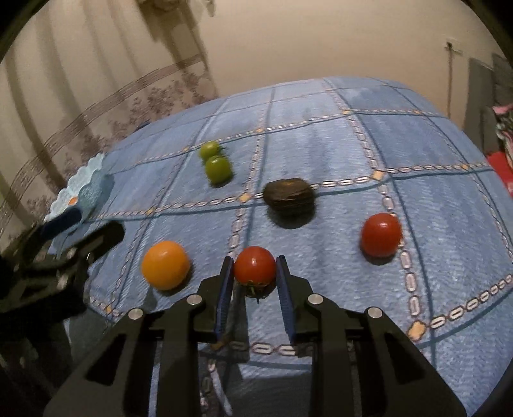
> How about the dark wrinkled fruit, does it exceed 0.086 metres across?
no
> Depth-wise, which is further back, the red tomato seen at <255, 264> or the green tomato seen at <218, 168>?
the green tomato
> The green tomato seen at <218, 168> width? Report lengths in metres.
about 0.028 metres
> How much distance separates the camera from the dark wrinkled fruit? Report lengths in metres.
about 0.139 metres
